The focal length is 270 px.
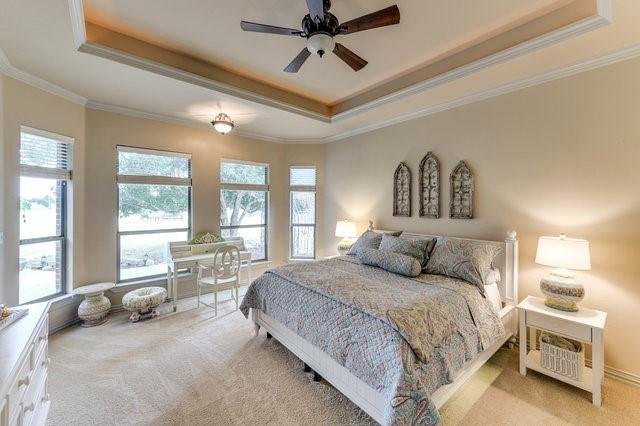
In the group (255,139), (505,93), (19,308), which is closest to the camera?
(19,308)

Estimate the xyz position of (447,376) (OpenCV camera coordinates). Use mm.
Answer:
(842, 1080, 1758)

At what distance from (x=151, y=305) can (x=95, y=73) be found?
8.70 feet

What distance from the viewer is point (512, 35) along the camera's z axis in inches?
93.3

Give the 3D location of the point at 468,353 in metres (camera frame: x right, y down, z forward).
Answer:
(1.11, 1.05, 1.98)

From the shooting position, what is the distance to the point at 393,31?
242 centimetres

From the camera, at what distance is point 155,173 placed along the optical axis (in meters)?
3.97

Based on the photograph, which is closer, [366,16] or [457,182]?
[366,16]

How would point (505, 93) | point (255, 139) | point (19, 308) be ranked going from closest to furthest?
point (19, 308) → point (505, 93) → point (255, 139)

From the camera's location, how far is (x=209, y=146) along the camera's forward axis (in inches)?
175

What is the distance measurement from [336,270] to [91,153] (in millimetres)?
3509

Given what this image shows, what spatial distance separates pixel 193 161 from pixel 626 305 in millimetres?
5308

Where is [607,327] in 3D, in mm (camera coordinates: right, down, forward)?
(2550, 1016, 2361)

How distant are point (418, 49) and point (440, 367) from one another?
2.84 meters

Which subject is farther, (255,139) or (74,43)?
(255,139)

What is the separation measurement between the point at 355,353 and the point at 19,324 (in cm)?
198

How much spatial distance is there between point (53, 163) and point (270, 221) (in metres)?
3.06

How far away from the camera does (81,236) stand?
339 centimetres

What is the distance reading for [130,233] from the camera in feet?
12.5

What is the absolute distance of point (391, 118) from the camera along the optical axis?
3.98 m

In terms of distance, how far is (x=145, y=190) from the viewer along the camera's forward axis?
155 inches

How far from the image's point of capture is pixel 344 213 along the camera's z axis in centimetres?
488

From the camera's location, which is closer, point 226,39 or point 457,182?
point 226,39
